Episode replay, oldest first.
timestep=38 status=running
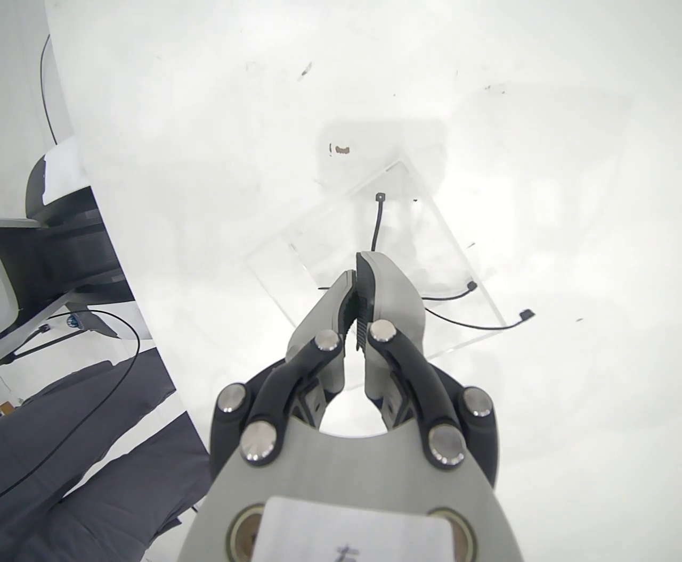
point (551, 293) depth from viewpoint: 136 millimeters
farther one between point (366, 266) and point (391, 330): point (366, 266)
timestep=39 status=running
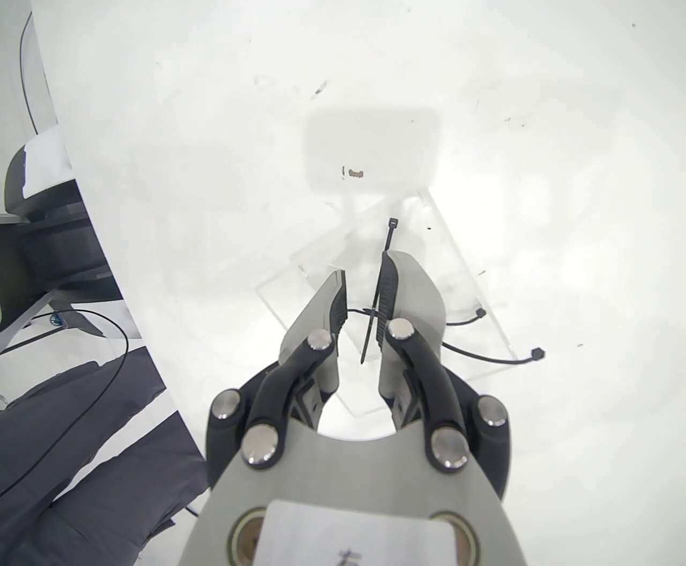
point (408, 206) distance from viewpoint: 135 millimeters
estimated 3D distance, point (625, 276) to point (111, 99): 315 millimeters
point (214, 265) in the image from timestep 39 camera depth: 172 millimeters
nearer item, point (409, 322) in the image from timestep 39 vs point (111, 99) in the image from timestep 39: point (409, 322) in the image from timestep 39
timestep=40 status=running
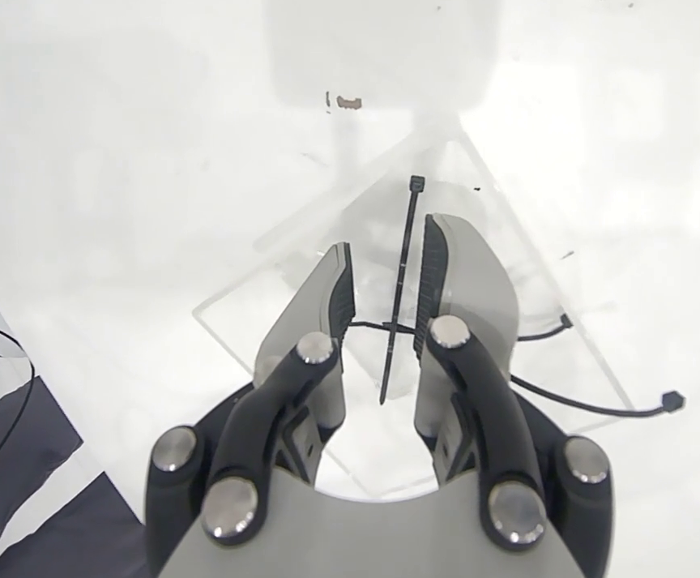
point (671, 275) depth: 121 millimeters
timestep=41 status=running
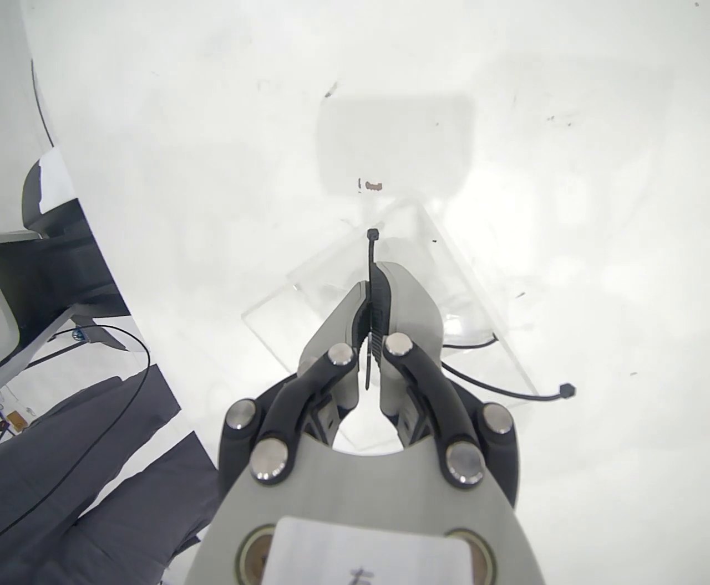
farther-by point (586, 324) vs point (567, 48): 34 millimeters
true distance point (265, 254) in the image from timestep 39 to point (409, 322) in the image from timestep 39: 107 millimeters
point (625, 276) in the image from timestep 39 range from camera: 126 millimeters
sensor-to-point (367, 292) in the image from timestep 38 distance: 111 millimeters
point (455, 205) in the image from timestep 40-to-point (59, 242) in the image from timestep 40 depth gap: 45 millimeters
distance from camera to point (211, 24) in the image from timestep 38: 131 millimeters
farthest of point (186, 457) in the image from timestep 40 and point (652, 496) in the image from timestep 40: point (652, 496) in the image from timestep 40
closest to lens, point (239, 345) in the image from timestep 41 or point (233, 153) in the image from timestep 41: point (233, 153) in the image from timestep 41
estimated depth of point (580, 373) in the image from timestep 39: 148 millimeters
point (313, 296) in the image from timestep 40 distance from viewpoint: 104 millimeters
